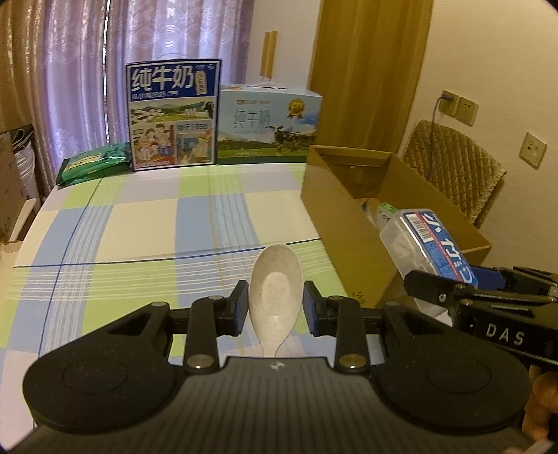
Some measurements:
the open cardboard box at (334, 209) z distance from camera (cm): 41.5
the flat packet at (93, 165) distance from viewpoint (cm): 52.4
camera proximity pixel (468, 185) vs pixel (411, 74): pixel (468, 185)
depth at pixel (169, 175) (cm): 60.0
distance the chair at (452, 168) to the flat packet at (93, 165) (cm): 109.6
